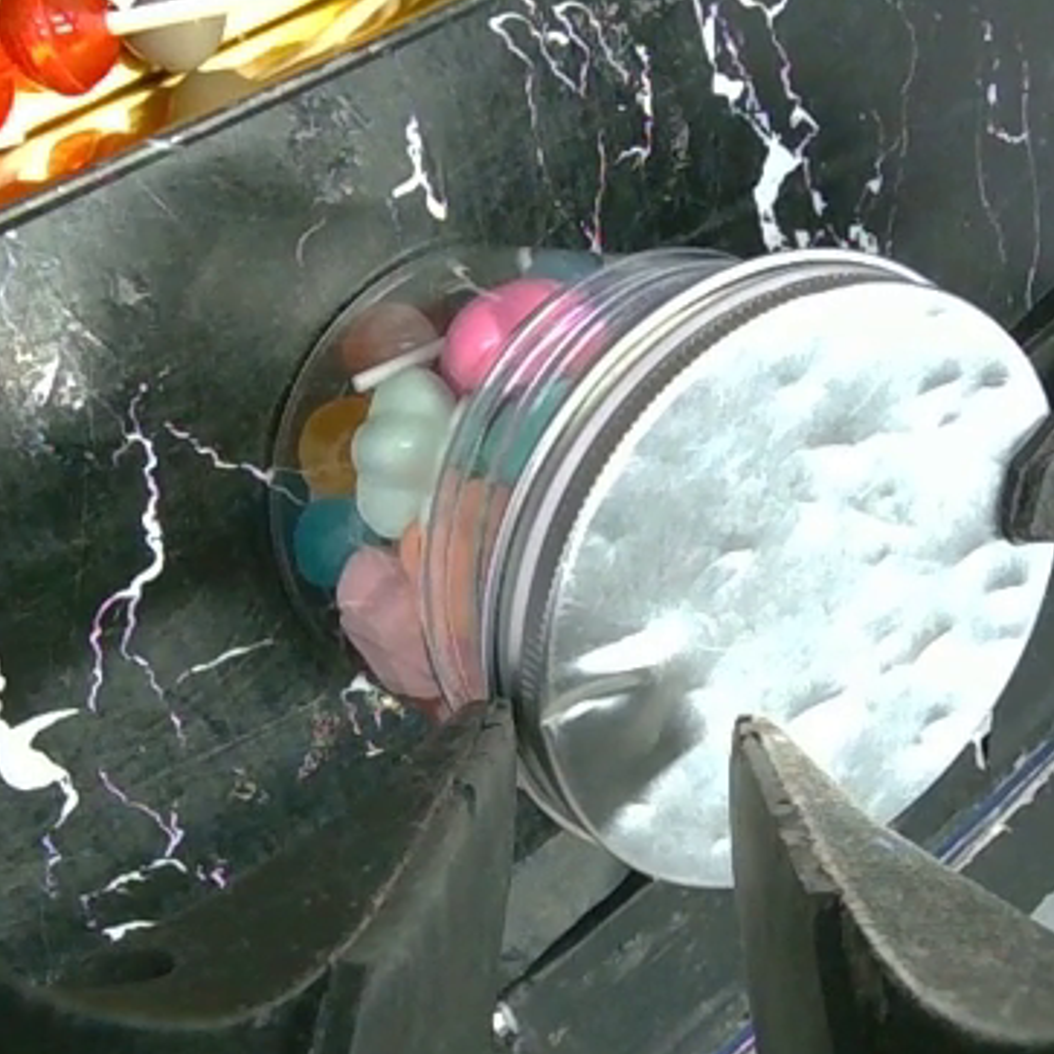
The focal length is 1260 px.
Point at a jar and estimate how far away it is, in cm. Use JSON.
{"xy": [654, 454], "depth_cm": 13.8}
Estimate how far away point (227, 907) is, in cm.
8.6
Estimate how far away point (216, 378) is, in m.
0.187
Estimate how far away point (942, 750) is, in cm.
18.0
